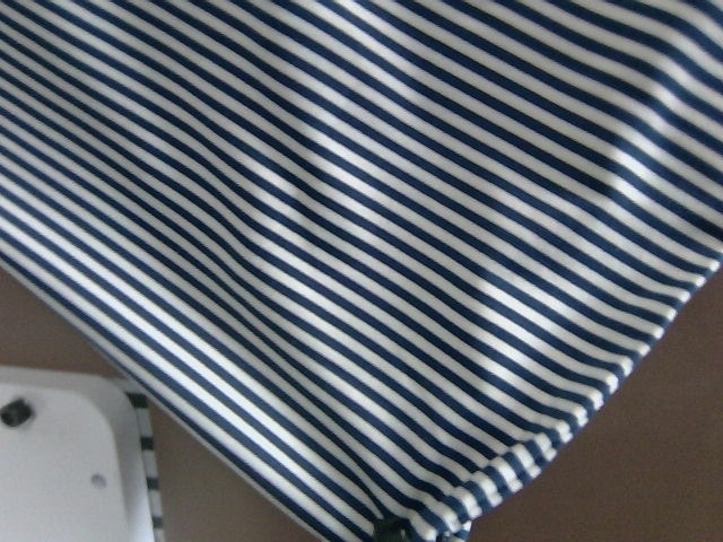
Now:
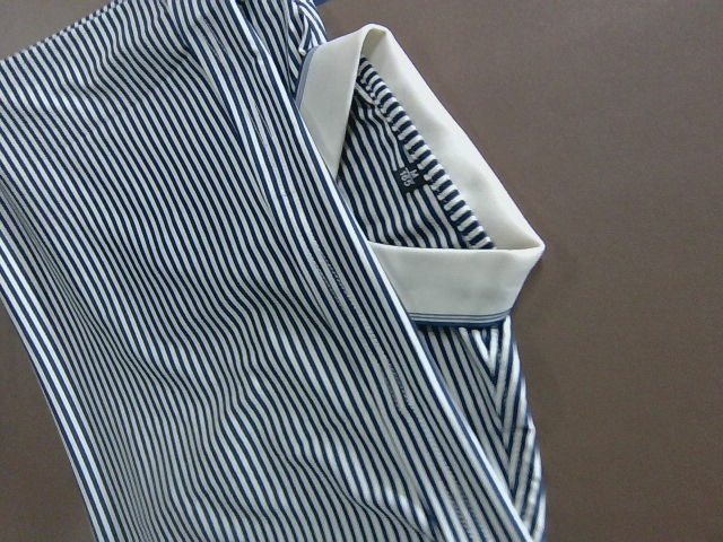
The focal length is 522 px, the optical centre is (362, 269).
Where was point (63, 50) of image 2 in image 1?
out of view
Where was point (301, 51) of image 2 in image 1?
out of view
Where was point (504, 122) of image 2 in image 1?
out of view
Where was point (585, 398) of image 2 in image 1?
out of view
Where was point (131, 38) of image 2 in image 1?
out of view
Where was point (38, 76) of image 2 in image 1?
out of view
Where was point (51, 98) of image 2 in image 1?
out of view
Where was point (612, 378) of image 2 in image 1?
out of view
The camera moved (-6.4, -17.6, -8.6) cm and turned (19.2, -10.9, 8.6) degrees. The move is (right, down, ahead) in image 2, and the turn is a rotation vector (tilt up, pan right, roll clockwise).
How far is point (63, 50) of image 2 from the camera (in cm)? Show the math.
In image 1: out of view, so can't triangulate
Depth by eye: about 35.6 cm
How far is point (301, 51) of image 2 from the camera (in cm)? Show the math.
In image 1: out of view, so can't triangulate
Depth by eye: about 30.0 cm
